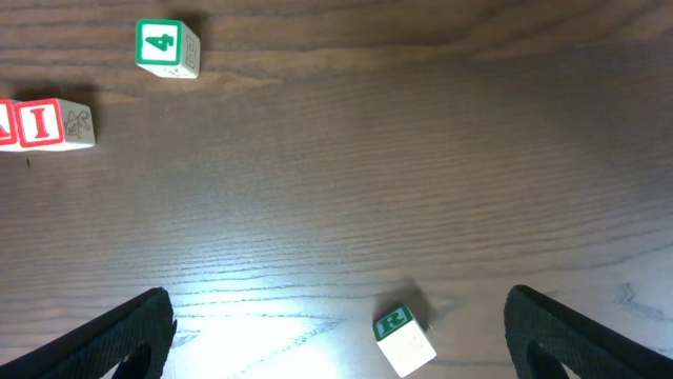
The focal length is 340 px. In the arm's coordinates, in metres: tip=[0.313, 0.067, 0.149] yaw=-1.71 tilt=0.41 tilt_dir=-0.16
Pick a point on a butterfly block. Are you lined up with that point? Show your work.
Butterfly block: pixel (55, 125)
Spot straight below the gripper: (332, 231)
Gap right in the picture ≈ -0.181 m
Gap up in the picture ≈ 0.074 m
Picture right, in the arm's axes = (cos(yaw), sin(yaw)) = (cos(-1.71), sin(-1.71)) = (-0.139, -0.990)
Picture up, in the arm's axes = (-sin(yaw), cos(yaw)) = (0.990, -0.139)
Move = gap right * picture right + gap up * picture up = -0.181 * (-0.139, -0.990) + 0.074 * (0.990, -0.139) = (0.098, 0.169) m
New position = tip + move = (0.313, 0.067) + (0.098, 0.169) = (0.411, 0.236) m
Distance to move = sqrt(0.098^2 + 0.169^2) = 0.195 m
Lined up (within 0.02 m)? 0.195 >= 0.02, so no
